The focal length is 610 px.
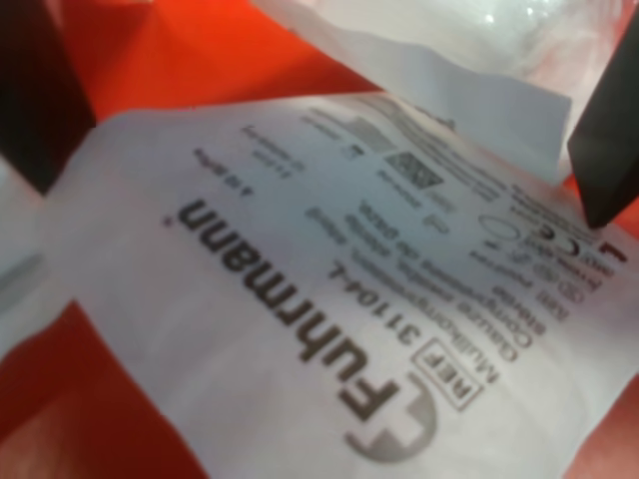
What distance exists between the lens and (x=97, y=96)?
14.9 centimetres

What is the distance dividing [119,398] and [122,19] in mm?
105

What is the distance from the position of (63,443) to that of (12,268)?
1.31 inches

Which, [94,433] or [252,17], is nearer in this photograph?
[94,433]

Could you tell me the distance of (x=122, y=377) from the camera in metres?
0.110

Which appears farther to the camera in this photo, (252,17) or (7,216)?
(252,17)

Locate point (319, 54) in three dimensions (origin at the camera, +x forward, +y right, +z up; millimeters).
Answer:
(157, 0, 46)

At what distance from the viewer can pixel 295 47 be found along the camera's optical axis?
158 mm

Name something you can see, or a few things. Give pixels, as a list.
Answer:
- white printed bandage packet (300, 258)

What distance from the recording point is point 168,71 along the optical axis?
0.154m

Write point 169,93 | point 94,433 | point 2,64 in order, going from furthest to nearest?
point 169,93, point 94,433, point 2,64

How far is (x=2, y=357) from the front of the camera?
108mm

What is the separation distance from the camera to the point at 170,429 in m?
0.104

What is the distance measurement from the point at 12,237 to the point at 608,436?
11.1cm

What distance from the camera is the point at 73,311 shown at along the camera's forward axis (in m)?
0.115

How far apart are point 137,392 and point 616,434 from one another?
0.271 ft

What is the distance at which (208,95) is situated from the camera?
0.149 metres

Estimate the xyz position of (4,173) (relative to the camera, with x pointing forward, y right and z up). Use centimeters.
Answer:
(11.4, -5.9, 1.1)
